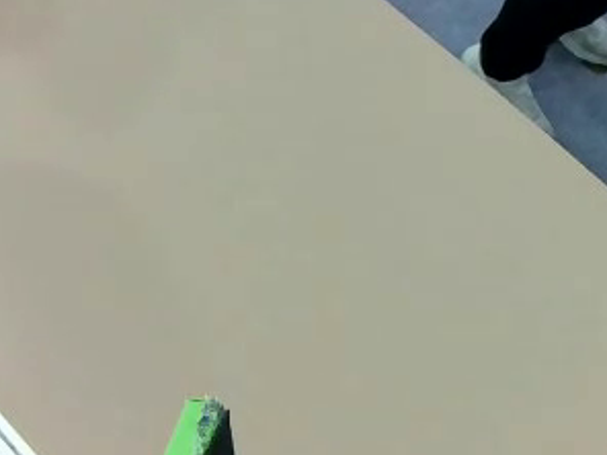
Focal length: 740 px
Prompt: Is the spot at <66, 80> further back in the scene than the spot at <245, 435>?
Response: yes

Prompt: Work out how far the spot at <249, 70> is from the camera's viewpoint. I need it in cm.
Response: 78.3 cm

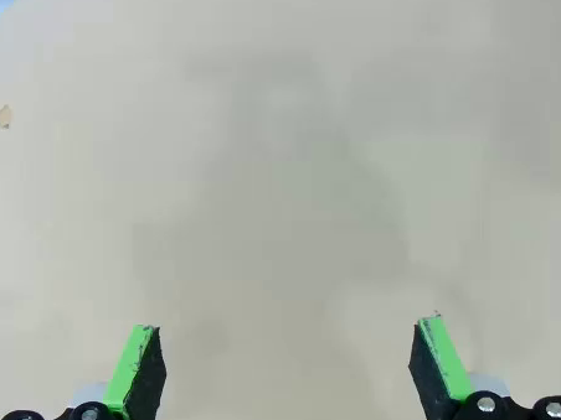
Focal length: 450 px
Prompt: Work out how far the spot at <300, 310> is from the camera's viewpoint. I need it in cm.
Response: 25.0 cm

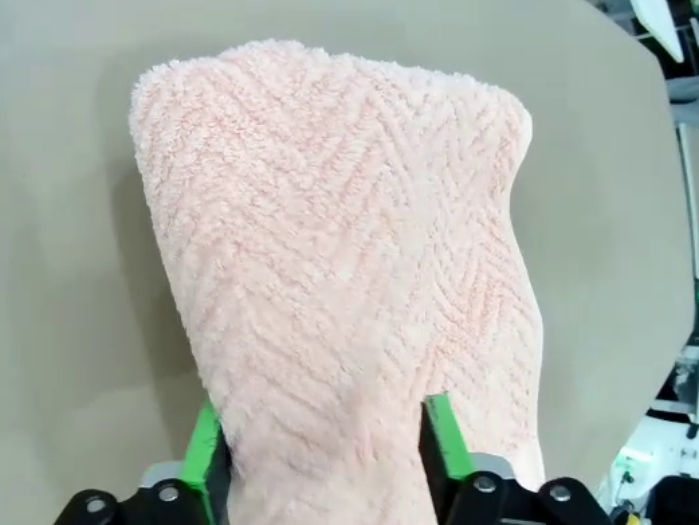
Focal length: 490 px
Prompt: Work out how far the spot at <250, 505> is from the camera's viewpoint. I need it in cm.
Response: 13.7 cm

